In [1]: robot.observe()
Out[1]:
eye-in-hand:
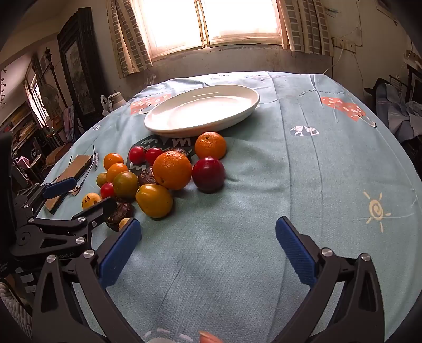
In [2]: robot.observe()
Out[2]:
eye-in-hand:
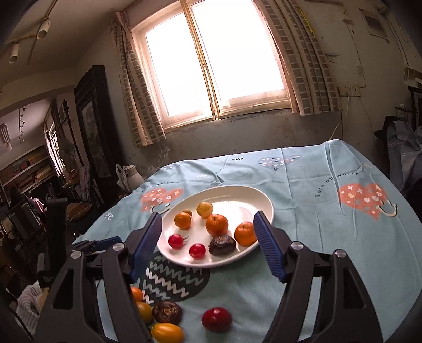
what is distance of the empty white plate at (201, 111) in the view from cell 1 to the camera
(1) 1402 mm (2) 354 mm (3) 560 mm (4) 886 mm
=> (2)
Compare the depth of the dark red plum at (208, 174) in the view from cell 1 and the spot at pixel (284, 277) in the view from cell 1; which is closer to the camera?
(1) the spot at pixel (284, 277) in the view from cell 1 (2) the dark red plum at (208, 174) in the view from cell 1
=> (1)
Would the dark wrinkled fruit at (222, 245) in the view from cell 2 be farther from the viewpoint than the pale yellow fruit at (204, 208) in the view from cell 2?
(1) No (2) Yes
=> (1)
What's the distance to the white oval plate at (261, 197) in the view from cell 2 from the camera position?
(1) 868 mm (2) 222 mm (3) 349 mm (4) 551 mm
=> (3)
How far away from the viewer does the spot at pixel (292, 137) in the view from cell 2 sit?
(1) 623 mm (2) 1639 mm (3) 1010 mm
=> (3)
